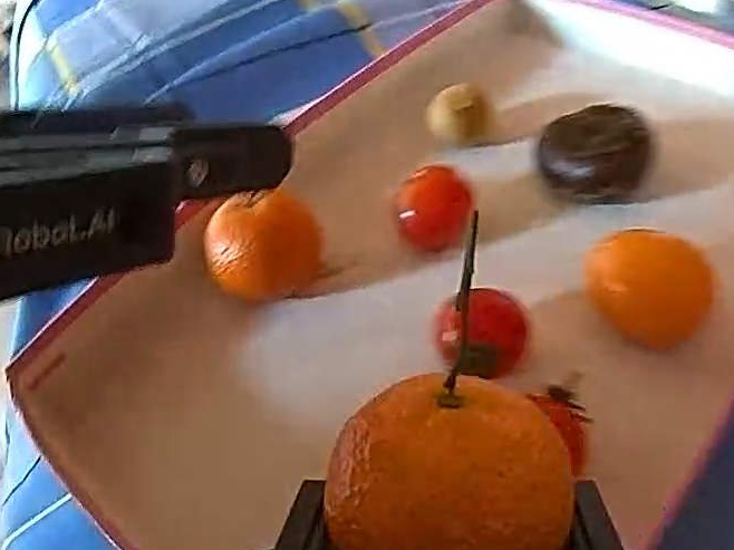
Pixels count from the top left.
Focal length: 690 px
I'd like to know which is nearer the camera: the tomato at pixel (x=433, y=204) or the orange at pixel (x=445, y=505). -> The orange, I think.
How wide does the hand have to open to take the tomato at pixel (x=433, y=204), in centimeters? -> About 2.7 centimeters, judging by the image.
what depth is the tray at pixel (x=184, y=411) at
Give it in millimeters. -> About 212 millimeters.
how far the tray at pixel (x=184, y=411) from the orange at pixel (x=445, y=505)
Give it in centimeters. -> 14.4 centimeters
